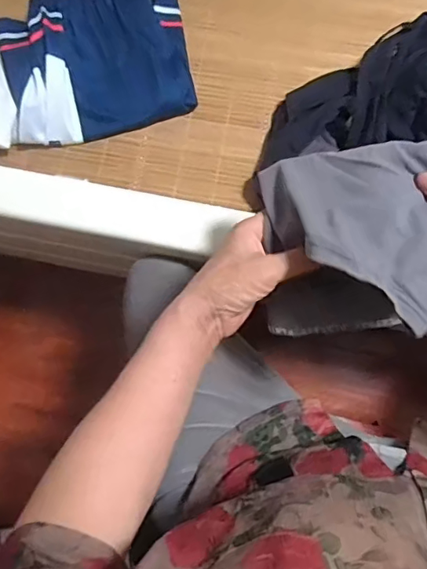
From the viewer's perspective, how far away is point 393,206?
36.9cm

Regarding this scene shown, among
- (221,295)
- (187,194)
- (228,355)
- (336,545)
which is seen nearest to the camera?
(336,545)

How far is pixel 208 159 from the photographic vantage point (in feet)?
2.167

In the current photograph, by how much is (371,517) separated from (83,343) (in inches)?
33.76

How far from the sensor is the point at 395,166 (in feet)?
1.244

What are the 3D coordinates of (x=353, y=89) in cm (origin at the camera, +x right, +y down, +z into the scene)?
(16.6, -23.2, 59.7)

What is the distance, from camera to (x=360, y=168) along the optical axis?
0.387 m

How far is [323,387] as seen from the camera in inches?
39.33

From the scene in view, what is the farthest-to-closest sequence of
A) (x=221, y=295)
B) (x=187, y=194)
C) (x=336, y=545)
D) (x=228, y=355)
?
(x=187, y=194) → (x=228, y=355) → (x=221, y=295) → (x=336, y=545)

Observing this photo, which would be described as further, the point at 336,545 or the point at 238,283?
the point at 238,283

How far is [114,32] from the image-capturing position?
64.1cm

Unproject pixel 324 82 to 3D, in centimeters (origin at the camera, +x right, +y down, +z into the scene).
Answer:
(13.7, -25.1, 62.5)

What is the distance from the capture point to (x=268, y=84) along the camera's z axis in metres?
0.671

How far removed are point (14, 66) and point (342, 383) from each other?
0.763 meters

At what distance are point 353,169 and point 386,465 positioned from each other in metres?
0.242

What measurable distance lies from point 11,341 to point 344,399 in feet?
2.178

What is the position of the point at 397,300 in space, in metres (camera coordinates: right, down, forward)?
(0.120, 0.010, 0.336)

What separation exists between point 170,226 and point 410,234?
0.295 meters

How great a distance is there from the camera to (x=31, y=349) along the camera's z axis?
107.2cm

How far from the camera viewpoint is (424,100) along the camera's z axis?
56.0cm

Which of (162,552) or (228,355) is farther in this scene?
(228,355)

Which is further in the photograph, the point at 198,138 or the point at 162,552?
the point at 198,138

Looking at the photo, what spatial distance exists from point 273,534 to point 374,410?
75.0cm
